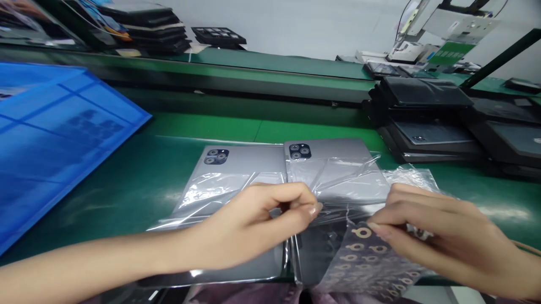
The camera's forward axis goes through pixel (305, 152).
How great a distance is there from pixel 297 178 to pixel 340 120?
40.0 cm

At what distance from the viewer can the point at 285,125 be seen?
466 millimetres

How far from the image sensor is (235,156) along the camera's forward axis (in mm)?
271

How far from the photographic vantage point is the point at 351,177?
231 mm

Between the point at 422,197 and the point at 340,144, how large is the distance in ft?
0.594

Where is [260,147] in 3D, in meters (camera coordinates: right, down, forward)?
(-0.097, -0.014, 0.288)

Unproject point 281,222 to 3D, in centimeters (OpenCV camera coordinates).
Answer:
(-1.7, 6.5, 9.4)

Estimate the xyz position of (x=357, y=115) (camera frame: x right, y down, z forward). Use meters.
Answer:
(0.214, -0.199, 0.553)

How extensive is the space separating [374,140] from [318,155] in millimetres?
301

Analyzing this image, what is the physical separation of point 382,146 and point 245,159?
0.421 metres

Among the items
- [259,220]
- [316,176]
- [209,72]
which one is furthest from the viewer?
[209,72]

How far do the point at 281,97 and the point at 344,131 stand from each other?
33.3 centimetres

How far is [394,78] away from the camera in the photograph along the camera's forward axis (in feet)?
1.466

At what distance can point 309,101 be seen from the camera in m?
0.583

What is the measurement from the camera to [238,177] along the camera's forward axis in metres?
0.245

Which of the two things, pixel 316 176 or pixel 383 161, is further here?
pixel 383 161

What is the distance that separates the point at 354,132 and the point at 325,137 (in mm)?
117

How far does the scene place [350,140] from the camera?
0.922ft

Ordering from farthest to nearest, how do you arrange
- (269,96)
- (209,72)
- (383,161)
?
(209,72) → (269,96) → (383,161)

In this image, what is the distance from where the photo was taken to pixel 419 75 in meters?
0.773

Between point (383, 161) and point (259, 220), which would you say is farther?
point (383, 161)

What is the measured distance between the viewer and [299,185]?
0.111 m

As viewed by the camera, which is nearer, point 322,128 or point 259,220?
point 259,220
